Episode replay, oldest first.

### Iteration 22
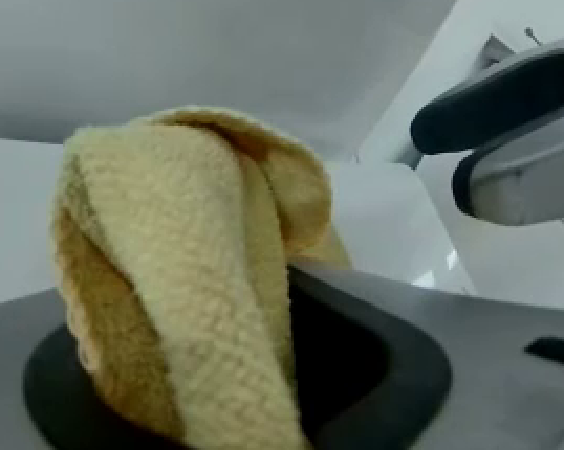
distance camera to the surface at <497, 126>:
0.151 m
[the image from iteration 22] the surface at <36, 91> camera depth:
0.121 m

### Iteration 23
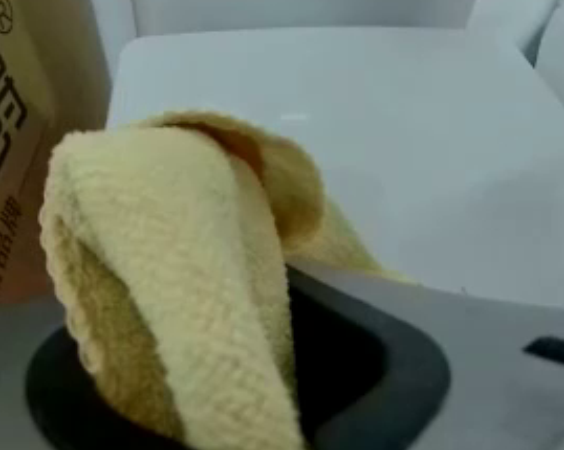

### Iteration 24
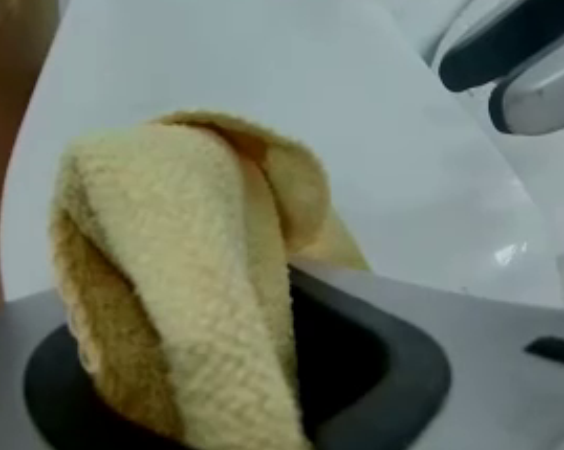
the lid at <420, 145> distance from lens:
0.238 m
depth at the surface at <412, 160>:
0.226 m
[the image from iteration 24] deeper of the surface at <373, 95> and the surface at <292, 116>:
the surface at <373, 95>
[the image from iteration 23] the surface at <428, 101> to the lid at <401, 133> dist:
0.041 m
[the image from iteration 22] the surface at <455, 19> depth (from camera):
0.483 m
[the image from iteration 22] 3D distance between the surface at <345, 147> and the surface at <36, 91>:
0.233 m
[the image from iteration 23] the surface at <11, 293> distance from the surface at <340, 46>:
0.302 m
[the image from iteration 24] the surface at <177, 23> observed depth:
0.186 m
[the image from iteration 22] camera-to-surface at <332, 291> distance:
0.091 m
